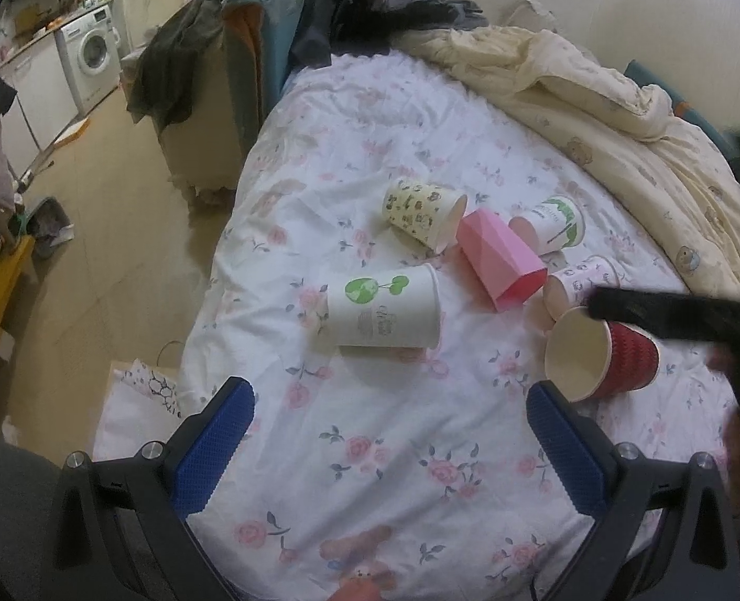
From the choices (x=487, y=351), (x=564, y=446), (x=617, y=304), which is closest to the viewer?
(x=564, y=446)

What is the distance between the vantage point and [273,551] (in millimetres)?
159

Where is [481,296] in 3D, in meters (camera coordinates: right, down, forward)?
(0.111, -0.003, 0.311)

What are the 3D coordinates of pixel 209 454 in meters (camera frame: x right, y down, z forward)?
(-0.047, 0.045, 0.077)

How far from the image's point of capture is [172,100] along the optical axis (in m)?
0.543

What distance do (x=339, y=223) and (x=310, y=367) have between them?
150 millimetres

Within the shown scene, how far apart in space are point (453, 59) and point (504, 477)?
31.41 inches

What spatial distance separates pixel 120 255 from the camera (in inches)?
32.75

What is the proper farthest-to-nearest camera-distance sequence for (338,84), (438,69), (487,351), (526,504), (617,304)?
1. (438,69)
2. (338,84)
3. (487,351)
4. (526,504)
5. (617,304)

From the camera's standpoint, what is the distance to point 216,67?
0.500 m

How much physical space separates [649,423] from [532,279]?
0.231m

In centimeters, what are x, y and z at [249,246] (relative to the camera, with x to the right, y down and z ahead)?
(-11.3, -5.0, 28.4)

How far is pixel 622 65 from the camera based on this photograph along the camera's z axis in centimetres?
95.1

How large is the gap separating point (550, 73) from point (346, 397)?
0.624 m

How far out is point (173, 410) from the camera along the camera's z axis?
0.495 meters

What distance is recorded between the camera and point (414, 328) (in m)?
0.231

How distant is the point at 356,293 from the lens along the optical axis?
23.2 cm

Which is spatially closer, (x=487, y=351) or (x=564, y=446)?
(x=564, y=446)

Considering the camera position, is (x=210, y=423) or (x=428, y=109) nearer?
(x=210, y=423)

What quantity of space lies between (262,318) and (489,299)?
0.216 m

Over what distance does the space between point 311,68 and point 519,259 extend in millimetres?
512

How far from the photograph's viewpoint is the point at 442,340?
0.280m

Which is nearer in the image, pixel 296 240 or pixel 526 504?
pixel 526 504
